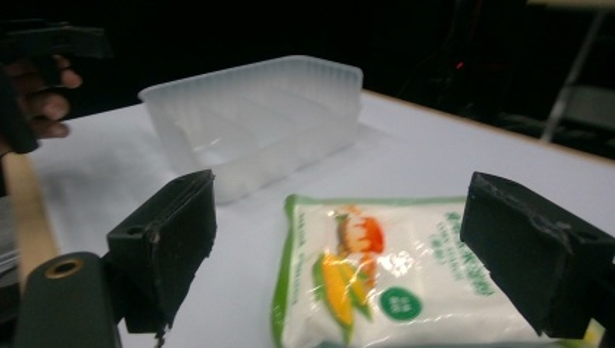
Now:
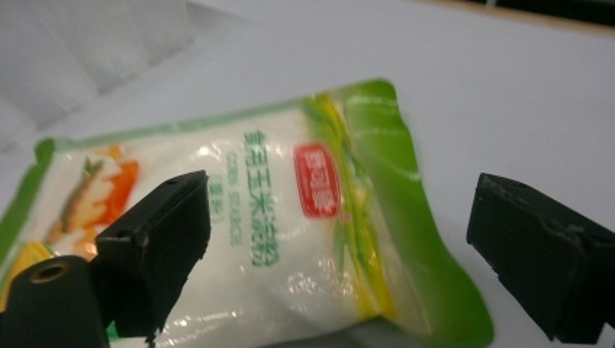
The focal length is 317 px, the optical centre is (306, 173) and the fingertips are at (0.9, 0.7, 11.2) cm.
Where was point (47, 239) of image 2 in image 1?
[338, 255]
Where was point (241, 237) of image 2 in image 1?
[462, 275]
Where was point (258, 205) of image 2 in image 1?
[469, 258]
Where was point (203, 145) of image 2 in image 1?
[419, 215]
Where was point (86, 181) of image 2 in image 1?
[342, 225]
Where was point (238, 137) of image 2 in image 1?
[440, 214]
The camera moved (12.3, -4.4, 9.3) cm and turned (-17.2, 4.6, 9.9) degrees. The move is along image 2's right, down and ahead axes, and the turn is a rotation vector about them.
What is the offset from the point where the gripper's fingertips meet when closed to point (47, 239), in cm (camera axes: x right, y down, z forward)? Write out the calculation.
Same point in image 1: (338, 255)
Lens distortion: small
Corrected for the turn = (338, 255) rotated by (17.2, -4.6, -9.9) degrees = (317, 154)
Parallax in x = 317 − 47 = 270 px
Pixels from centre = 317 − 306 = 11 px
Depth = (focal length × move right − pixels from centre × move ahead) / parallax = (317 × 12.3 − 11 × 9.3) / 270 = (3899.1 − 102.3) / 270 = 3796.8 / 270 = 14.1 cm
Right of the camera ≈ -11.7 cm
Down from the camera ≈ 3.0 cm
Offset = (right, down, depth) − fingertips = (-11.7, 3.0, 14.1) − (0.9, 0.7, 11.2) = (-12.6, 2.3, 2.9) cm
Would the fingertips close on that exact spot? no
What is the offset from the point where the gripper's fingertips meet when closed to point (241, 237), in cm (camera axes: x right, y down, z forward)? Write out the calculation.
Same point in image 1: (462, 275)
Lens distortion: small
Corrected for the turn = (462, 275) rotated by (17.2, -4.6, -9.9) degrees = (433, 151)
Parallax in x = 433 − 241 = 192 px
Pixels from centre = 433 − 306 = 127 px
Depth = (focal length × move right − pixels from centre × move ahead) / parallax = (317 × 12.3 − 127 × 9.3) / 192 = (3899.1 − 1181.1) / 192 = 2718 / 192 = 14.2 cm
Right of the camera = (x − centre x) × depth / focal length = (241 − 306) × 14.2 / 317 = -2.9 cm
Down from the camera = (y − centre y) × depth / focal length = (237 − 173) × 14.2 / 317 = 2.9 cm
Offset = (right, down, depth) − fingertips = (-2.9, 2.9, 14.2) − (0.9, 0.7, 11.2) = (-3.8, 2.2, 3.0) cm
Would the fingertips close on that exact spot? no
